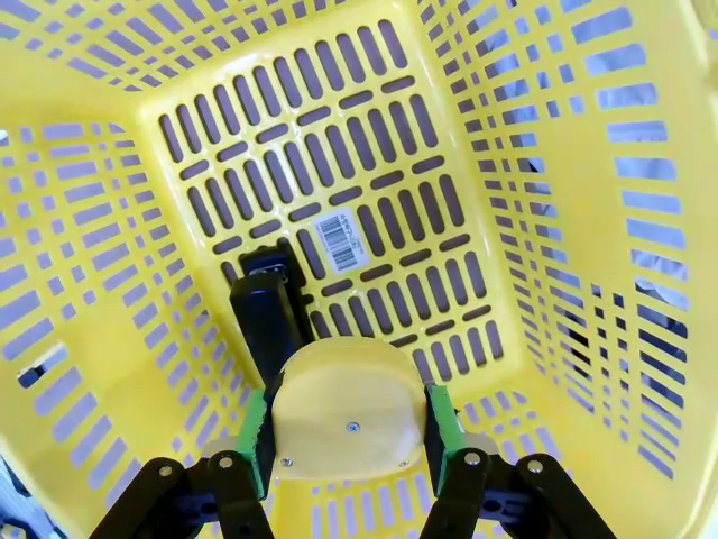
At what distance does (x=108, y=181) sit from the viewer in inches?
8.31

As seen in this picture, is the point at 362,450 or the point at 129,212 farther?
the point at 129,212

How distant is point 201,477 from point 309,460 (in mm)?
49

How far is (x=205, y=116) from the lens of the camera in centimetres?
24.7

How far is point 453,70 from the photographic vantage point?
21.6cm

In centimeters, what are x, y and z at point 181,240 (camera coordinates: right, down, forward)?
(-11.9, -2.9, 27.1)

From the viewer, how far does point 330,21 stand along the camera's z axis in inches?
8.85

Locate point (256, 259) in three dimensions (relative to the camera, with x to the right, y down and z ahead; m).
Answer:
(-0.063, -0.015, 0.267)

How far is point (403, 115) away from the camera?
245 mm

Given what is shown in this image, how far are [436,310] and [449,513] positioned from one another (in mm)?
211

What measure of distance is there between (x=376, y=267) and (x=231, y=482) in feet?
0.661

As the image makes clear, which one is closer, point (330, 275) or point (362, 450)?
point (362, 450)

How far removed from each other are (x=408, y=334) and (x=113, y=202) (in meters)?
0.217

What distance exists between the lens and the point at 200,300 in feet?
0.917

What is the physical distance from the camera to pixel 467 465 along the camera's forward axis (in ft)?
0.328

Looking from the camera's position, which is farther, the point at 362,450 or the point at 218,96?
the point at 218,96

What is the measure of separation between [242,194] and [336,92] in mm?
92

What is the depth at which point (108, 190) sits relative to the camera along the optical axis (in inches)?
8.27

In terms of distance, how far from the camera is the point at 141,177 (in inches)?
9.65

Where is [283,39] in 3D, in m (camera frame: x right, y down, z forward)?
(-0.044, -0.156, 0.230)

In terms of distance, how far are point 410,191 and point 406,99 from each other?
0.197ft
